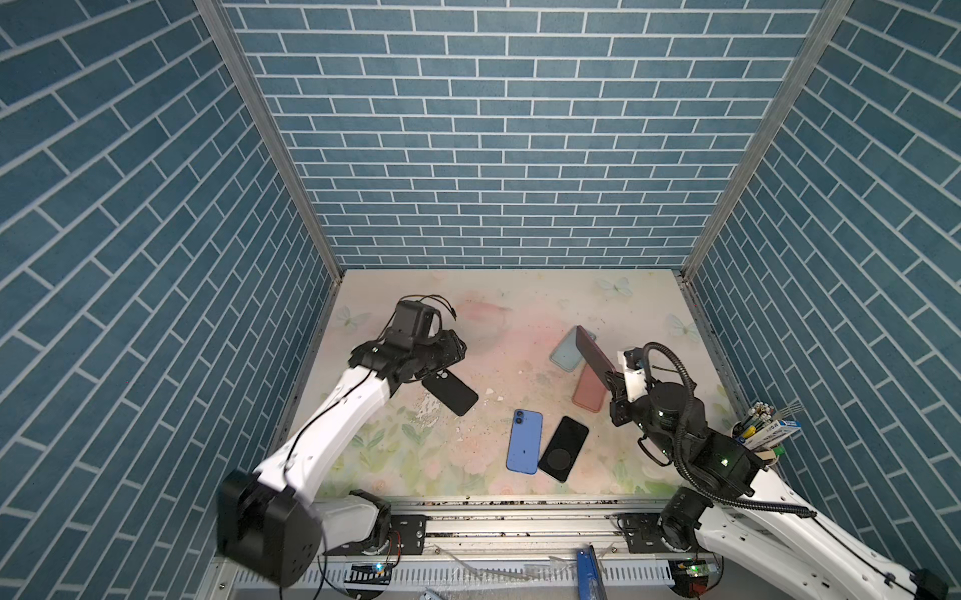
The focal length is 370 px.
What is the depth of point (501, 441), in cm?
88.1
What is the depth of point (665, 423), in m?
0.545
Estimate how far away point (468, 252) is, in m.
1.209
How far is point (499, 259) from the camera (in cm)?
122.9
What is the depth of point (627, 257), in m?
1.229
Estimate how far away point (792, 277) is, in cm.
83.3
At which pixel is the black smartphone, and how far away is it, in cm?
(564, 446), 87.0 cm
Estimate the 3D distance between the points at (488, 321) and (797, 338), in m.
0.751
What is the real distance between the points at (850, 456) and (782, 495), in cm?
36.1
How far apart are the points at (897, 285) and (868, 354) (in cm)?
13.1
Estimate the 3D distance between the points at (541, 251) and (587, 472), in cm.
67.1
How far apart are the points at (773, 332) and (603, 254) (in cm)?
51.6
